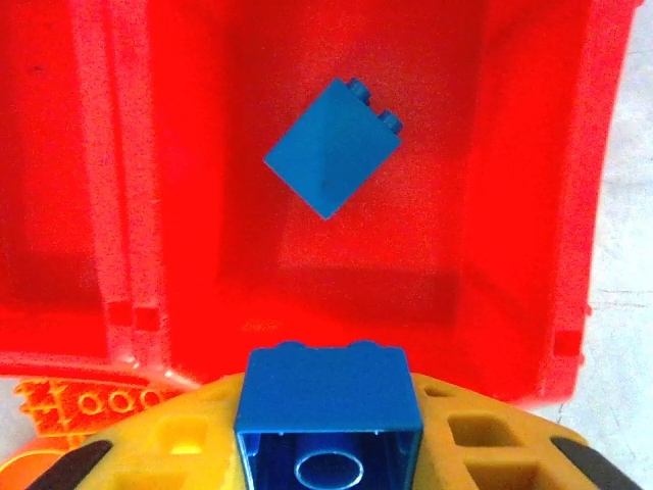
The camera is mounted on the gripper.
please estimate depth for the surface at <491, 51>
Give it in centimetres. 15.1 centimetres
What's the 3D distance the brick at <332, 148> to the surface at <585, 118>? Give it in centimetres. 7.4 centimetres
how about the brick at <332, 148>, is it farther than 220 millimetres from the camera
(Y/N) N
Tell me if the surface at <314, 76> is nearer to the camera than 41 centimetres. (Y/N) Y
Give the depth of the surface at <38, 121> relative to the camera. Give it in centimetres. 17.9 centimetres
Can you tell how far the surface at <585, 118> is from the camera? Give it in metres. 0.092 metres
